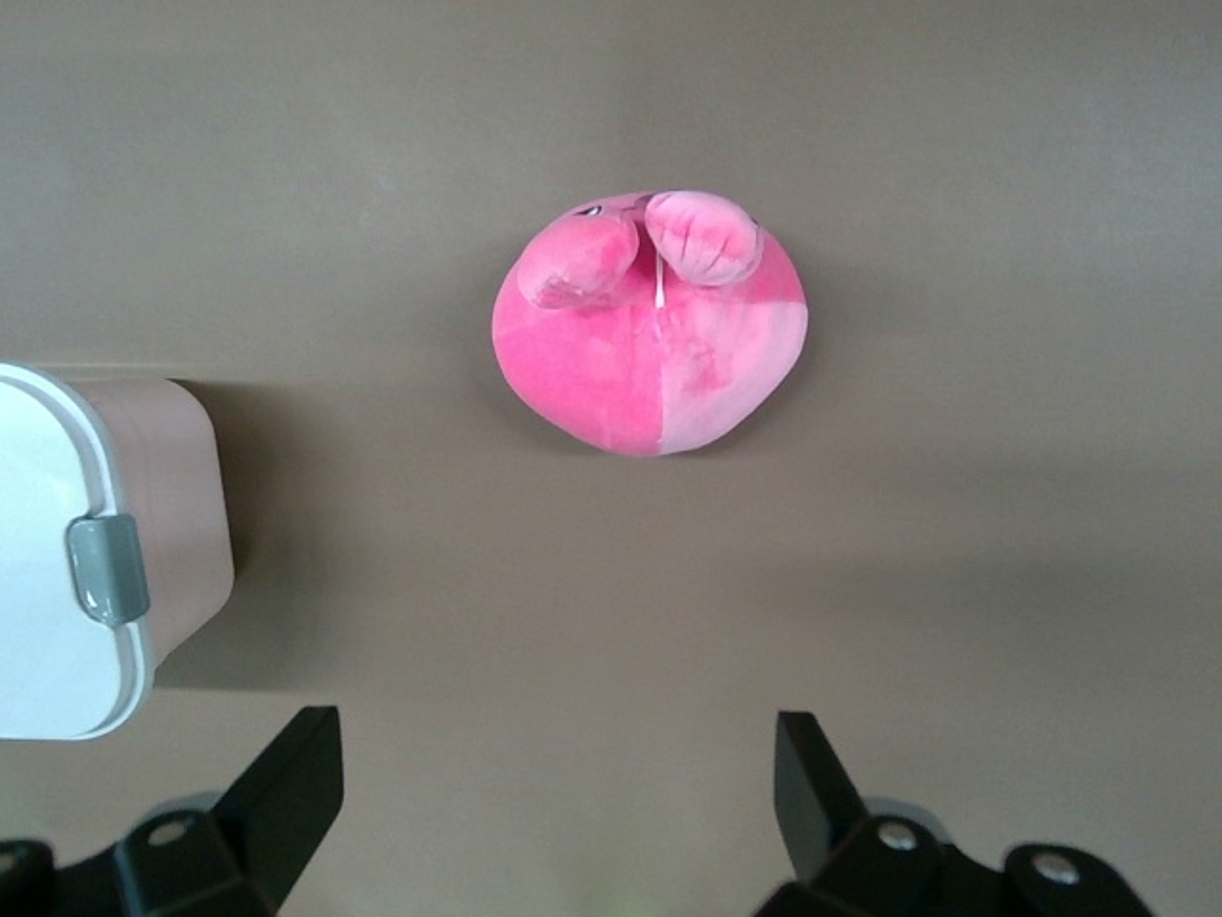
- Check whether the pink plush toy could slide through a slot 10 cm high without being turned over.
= no
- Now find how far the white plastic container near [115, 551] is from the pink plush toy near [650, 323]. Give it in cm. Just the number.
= 33.3
